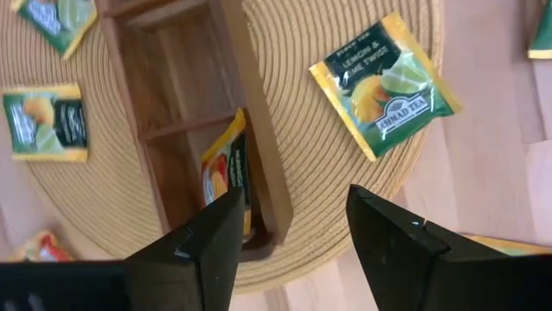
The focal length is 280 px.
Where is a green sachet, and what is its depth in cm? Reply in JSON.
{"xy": [378, 79], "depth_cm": 18.2}
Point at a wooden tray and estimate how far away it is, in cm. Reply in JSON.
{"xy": [178, 41], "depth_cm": 20.4}
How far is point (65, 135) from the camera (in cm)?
24.0
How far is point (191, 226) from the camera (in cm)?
7.3
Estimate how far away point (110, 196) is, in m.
0.244
